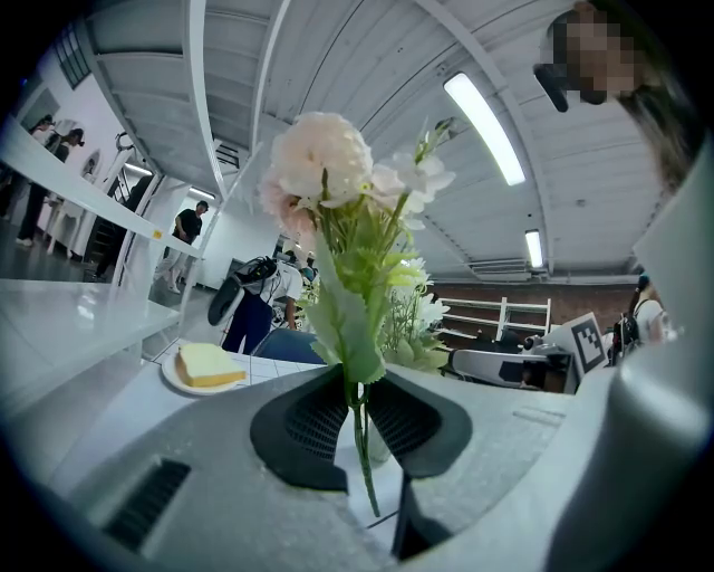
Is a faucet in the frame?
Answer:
no
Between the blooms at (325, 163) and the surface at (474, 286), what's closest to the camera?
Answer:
the blooms at (325, 163)
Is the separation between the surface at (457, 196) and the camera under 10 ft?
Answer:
yes
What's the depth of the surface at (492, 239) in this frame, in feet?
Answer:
8.9 ft
